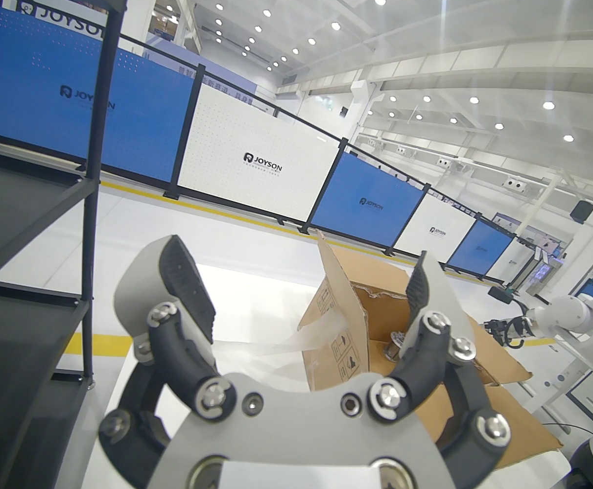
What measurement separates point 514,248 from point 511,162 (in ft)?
12.10

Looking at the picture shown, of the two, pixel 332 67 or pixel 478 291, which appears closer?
pixel 478 291

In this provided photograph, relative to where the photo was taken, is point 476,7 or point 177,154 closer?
point 177,154

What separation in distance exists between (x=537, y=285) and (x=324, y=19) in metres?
9.01

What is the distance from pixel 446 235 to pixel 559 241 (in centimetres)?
489.4

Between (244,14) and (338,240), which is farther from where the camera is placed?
(244,14)

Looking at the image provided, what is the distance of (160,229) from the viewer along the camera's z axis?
1.79 m

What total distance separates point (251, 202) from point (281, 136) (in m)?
0.77

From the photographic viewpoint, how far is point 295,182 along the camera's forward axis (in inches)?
103.13

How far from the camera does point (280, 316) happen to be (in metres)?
0.57

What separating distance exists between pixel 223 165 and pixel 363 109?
6581 mm

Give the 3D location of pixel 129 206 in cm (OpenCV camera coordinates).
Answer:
(-135.9, -30.9, 187.8)

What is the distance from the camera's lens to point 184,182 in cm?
232.3

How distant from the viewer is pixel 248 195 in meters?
2.57

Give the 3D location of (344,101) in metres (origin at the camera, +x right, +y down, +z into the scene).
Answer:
(1.609, -4.820, 7.653)

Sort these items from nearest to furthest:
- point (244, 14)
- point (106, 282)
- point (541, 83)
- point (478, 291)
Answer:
point (106, 282) → point (478, 291) → point (541, 83) → point (244, 14)

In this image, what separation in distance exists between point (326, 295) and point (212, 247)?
1572 millimetres

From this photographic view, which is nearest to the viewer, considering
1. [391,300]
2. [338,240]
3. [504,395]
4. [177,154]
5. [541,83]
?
[504,395]

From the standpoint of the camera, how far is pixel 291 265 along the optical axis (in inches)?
84.45

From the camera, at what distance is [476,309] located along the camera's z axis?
3.04 metres

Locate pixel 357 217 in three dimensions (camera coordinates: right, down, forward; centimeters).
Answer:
(82.3, -36.1, 311.1)

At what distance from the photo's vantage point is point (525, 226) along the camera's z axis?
19.116 ft

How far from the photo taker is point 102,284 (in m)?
1.18
